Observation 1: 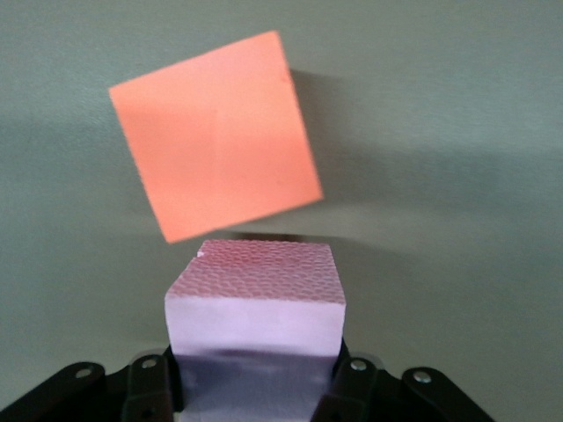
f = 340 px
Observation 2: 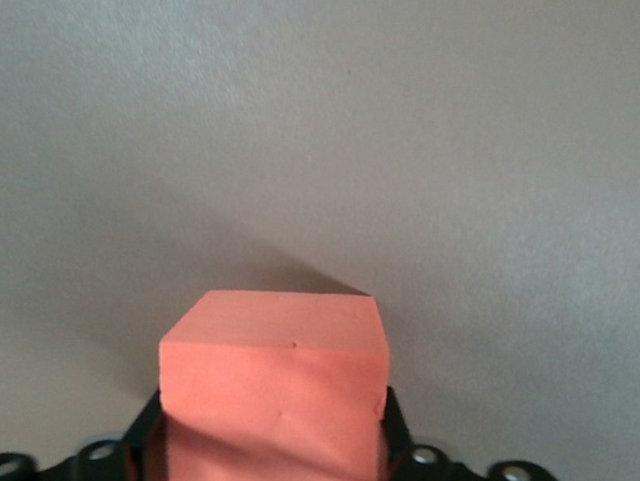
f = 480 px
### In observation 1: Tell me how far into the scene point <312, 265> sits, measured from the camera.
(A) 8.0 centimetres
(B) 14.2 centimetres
B

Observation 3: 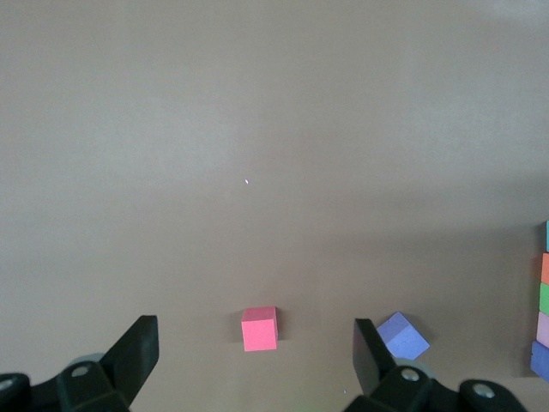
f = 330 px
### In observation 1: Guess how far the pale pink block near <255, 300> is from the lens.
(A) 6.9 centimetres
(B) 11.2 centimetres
B

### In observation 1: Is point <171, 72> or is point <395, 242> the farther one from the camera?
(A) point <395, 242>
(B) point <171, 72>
A

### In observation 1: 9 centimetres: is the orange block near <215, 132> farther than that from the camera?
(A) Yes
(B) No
A

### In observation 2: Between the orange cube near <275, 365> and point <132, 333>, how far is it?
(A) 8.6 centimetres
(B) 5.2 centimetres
A

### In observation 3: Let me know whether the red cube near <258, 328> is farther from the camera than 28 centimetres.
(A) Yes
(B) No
A

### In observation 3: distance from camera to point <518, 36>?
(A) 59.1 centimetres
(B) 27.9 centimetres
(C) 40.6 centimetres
A

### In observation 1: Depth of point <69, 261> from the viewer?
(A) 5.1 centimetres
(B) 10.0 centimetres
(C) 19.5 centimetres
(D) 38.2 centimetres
C

